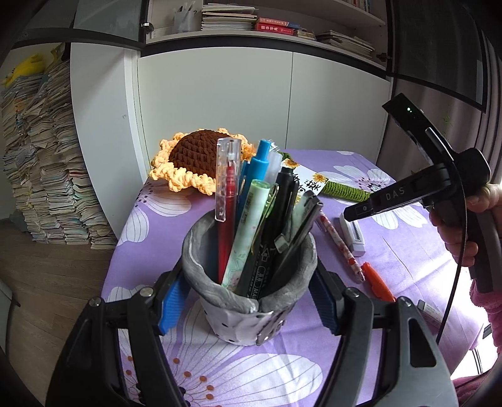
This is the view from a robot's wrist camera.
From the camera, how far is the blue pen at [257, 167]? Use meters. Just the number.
0.098
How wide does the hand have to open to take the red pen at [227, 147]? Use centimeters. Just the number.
1.1
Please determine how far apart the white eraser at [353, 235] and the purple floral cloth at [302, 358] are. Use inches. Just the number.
6.7
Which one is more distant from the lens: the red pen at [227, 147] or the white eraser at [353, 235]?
white eraser
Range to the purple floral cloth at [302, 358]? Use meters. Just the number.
0.123
